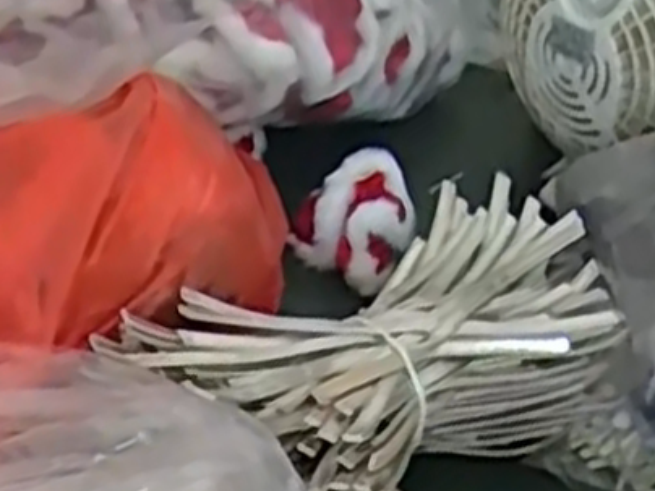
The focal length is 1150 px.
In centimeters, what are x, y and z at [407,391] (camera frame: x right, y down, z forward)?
(3.6, 6.6, 52.1)

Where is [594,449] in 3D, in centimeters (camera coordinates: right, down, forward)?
(13.1, 10.1, 57.4)

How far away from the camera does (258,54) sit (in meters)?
0.650

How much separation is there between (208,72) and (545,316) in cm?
23.7

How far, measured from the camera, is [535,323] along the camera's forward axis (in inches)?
21.82

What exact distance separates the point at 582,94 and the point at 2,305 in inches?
14.59

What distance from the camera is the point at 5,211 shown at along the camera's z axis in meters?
0.497

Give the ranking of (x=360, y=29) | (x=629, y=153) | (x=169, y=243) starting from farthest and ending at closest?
1. (x=360, y=29)
2. (x=629, y=153)
3. (x=169, y=243)

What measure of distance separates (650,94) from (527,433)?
21.0 cm

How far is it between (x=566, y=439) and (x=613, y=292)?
7.9 centimetres

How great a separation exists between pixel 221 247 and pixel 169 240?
0.037 meters

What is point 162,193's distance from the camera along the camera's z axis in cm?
52.2

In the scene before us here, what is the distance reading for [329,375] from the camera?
505 mm

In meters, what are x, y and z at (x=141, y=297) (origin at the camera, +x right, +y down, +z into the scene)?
(-0.085, 0.024, 0.519)

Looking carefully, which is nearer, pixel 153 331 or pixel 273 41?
pixel 153 331

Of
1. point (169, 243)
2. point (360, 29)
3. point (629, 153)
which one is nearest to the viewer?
point (169, 243)

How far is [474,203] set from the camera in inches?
25.51

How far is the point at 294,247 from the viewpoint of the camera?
2.240ft

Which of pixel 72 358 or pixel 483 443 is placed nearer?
pixel 72 358

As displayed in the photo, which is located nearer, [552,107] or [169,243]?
[169,243]

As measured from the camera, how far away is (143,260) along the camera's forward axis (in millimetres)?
516

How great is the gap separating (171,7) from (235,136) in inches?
3.60

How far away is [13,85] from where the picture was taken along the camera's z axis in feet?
1.762
